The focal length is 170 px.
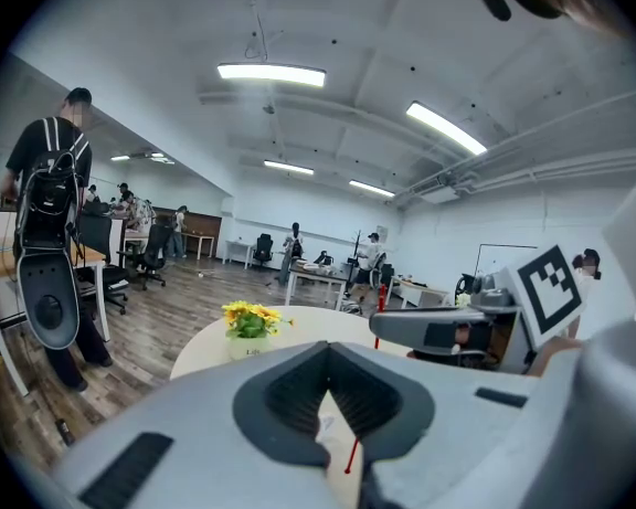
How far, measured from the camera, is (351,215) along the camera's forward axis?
16.069 feet

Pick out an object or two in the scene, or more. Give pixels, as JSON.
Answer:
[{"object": "stick", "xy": [351, 454]}, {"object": "backpack", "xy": [51, 197]}]

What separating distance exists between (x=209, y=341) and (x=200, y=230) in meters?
5.212

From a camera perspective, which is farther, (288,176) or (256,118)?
(288,176)

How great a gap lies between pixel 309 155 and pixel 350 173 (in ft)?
3.591

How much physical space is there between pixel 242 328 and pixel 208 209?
521.9cm

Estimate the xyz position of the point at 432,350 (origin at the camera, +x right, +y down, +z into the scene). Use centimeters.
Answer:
(8.7, 7.4, 10.0)

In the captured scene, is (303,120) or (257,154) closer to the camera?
(303,120)

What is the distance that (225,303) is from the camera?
2.239m

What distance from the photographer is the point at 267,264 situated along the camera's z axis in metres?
4.880

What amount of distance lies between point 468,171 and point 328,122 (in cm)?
265.5

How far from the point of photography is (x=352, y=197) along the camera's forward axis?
15.917 ft

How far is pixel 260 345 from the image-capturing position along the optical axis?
1.442 feet

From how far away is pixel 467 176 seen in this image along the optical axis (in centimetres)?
217.0

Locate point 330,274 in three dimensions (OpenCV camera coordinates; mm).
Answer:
(165, 262, 2169)

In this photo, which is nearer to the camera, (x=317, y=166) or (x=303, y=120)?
(x=303, y=120)

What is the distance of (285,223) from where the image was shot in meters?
4.779

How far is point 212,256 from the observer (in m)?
4.636
